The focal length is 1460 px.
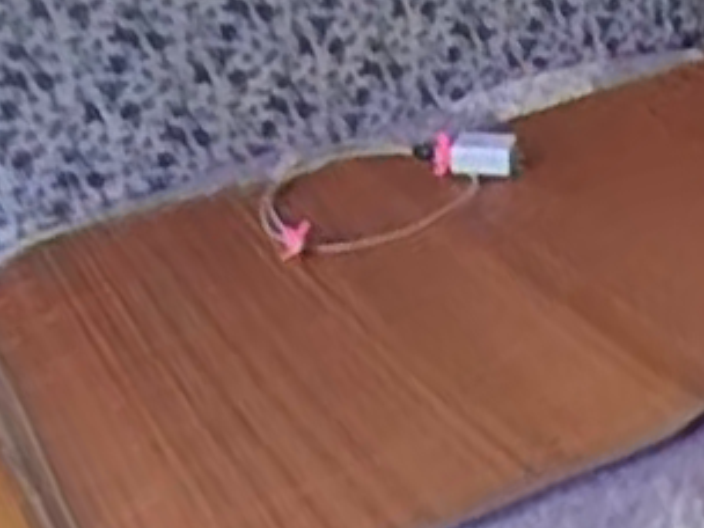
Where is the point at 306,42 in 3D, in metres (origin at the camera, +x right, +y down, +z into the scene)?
(-0.046, -0.224, 1.475)

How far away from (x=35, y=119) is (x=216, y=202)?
7.16 inches

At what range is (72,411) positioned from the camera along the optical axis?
1.047 m

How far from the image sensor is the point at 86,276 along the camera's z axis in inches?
51.09

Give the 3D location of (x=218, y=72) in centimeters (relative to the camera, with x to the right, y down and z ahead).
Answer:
(-13.0, -18.7, 143.3)

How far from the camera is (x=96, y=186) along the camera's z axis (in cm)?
138.1

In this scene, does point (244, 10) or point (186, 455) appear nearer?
point (186, 455)

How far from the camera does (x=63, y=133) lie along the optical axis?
4.498 feet

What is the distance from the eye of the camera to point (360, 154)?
57.10 inches

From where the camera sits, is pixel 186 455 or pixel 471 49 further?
pixel 471 49

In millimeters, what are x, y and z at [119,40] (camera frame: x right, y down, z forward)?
(-222, -214, 1405)

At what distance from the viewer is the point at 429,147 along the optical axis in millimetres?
1438

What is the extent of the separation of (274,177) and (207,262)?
18.4 cm

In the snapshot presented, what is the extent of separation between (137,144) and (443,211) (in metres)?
0.304

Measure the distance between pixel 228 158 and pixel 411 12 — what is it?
25.8cm

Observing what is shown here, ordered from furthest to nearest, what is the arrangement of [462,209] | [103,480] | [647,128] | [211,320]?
[647,128] → [462,209] → [211,320] → [103,480]

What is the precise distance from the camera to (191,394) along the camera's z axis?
1.101 m

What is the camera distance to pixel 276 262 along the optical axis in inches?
50.04

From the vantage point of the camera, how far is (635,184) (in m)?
1.412

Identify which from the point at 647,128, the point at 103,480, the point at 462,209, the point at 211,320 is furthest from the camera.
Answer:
the point at 647,128

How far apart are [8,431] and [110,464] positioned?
11.4 centimetres

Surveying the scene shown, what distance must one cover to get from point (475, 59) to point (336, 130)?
0.179m

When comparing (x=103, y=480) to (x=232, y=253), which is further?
(x=232, y=253)
